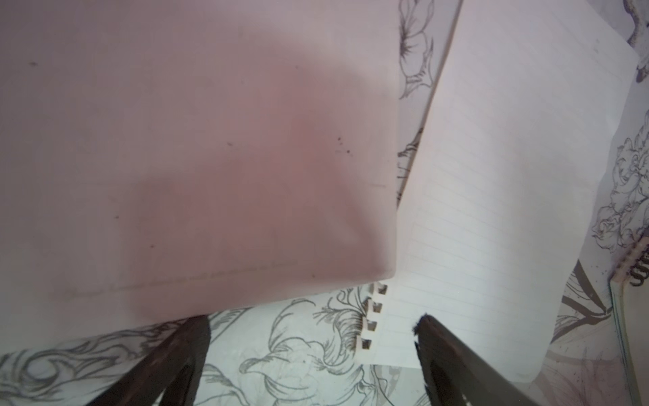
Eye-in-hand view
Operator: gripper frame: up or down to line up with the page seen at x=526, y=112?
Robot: In gripper coordinates, the vertical direction toward the page seen at x=526, y=112 is up.
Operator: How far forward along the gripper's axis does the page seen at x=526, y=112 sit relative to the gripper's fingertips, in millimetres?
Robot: Only counting the approach direction, the page seen at x=526, y=112 is forward of the fingertip plane by 93 millimetres.
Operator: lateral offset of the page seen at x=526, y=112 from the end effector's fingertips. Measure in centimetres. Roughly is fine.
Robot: Centering the tool tip on the page seen at x=526, y=112 calls for a sideways translation of 14 centimetres to the right.
